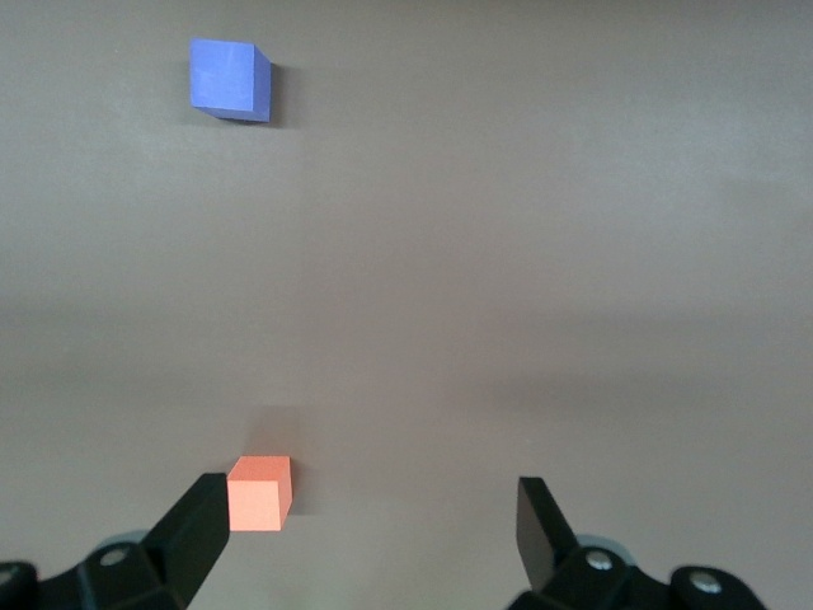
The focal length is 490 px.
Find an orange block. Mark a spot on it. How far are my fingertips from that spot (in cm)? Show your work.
Where the fingertips would meet: pixel (377, 486), depth: about 16.4 cm
Orange block: pixel (261, 494), depth: about 54.6 cm
Forward = object depth - fingertip depth = 54.6 - 16.4 = 38.2 cm
Right of the fingertips: about -15.5 cm
Down from the fingertips: about 15.0 cm
Total distance = sqrt(forward^2 + right^2 + down^2) = sqrt(38.2^2 + (-15.5)^2 + 15.0^2) = 43.9 cm
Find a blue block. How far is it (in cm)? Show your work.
Position in the image: (230, 73)
Edge pixels: (191, 77), (271, 83)
Apparent size = sqrt((271 - 191)^2 + (83 - 77)^2) = 80 px
Real size: about 7.8 cm
Depth = focal length * real size / apparent size = 490 * 7.8 / 80 = 47.8 cm
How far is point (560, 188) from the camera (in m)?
0.544
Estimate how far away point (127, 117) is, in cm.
51.9
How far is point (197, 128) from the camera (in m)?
0.523
